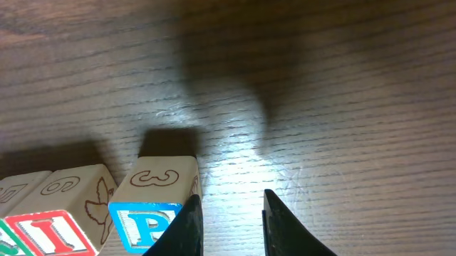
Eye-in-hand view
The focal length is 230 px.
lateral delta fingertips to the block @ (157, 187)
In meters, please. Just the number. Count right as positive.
-0.028
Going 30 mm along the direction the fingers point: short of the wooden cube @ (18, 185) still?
no
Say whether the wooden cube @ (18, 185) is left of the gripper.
yes
